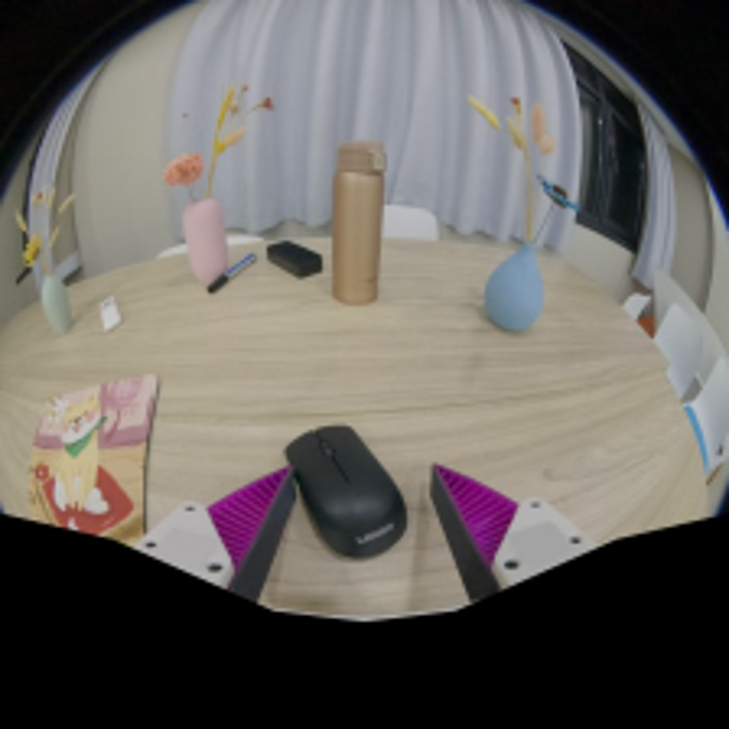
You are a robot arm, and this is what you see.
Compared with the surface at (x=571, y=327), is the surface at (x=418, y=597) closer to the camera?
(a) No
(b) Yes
(b)
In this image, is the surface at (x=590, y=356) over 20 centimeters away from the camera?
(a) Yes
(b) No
(a)
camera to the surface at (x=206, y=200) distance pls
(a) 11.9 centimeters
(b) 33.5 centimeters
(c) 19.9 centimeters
(b)
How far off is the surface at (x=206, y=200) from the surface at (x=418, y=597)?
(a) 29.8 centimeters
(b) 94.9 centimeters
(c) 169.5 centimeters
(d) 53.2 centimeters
(d)
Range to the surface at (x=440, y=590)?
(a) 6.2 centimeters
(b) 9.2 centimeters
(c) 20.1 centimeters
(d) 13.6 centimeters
(d)
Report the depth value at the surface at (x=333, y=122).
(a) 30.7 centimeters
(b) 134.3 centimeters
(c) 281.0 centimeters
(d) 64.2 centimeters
(d)
